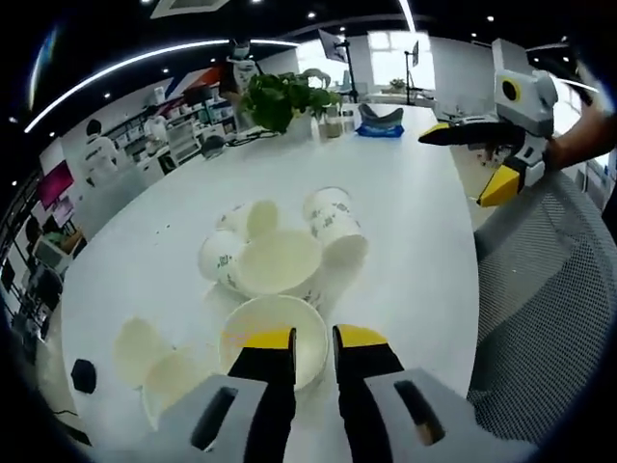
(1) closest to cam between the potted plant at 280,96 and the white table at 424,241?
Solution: the white table
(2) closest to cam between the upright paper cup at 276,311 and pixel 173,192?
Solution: the upright paper cup at 276,311
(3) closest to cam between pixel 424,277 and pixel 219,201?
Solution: pixel 424,277
